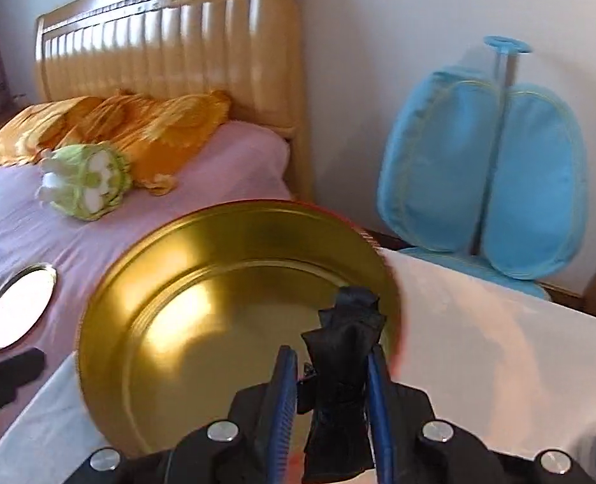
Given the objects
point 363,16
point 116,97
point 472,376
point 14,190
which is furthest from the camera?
point 116,97

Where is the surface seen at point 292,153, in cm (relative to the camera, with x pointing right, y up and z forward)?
(-2.0, 28.0, 121.4)

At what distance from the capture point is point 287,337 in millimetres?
363

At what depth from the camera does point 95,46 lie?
143.4cm

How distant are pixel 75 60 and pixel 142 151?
3.531 ft

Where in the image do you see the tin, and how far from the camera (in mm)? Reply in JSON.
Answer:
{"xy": [177, 320], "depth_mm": 387}

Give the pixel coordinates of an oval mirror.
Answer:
(19, 307)

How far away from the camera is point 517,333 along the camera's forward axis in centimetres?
32.8

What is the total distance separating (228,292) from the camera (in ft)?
1.34

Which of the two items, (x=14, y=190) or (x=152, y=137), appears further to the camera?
(x=14, y=190)

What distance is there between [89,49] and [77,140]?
0.61 meters

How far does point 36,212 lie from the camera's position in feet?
3.41

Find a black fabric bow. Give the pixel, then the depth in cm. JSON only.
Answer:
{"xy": [340, 409], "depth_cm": 12.3}

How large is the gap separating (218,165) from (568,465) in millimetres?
1043

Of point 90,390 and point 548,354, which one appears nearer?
point 90,390

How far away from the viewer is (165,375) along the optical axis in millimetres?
340

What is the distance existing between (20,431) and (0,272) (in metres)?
0.78

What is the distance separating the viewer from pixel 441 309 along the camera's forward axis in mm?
363

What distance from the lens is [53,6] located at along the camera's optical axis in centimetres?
151.5

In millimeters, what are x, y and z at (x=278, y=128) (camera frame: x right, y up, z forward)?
(-62, 349, 1173)
